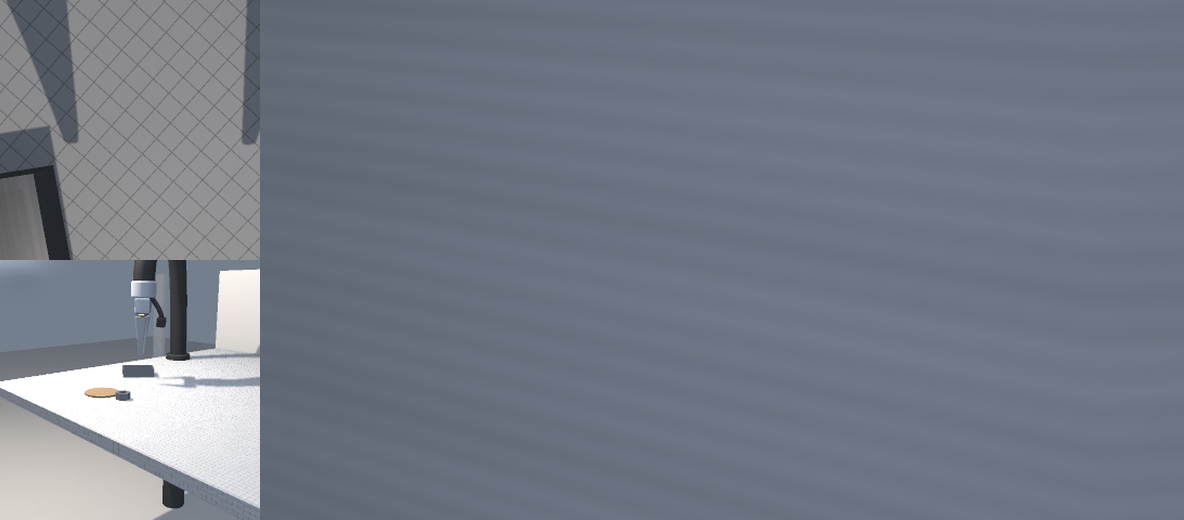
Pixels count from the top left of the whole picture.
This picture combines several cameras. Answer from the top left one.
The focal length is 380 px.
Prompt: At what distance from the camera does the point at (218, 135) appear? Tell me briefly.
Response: It's roughly 15.1 centimetres from the lens.

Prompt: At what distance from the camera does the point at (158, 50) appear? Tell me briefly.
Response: It's roughly 15.2 centimetres from the lens.

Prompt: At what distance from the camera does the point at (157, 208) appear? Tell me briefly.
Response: It's roughly 15.4 centimetres from the lens.

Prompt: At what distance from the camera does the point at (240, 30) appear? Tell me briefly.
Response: It's roughly 14.9 centimetres from the lens.

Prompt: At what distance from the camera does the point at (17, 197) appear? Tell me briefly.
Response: It's roughly 15.5 centimetres from the lens.

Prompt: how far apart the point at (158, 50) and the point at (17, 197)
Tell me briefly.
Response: Just about 8.1 centimetres.

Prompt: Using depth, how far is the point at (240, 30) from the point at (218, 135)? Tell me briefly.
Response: It's about 4.2 centimetres.

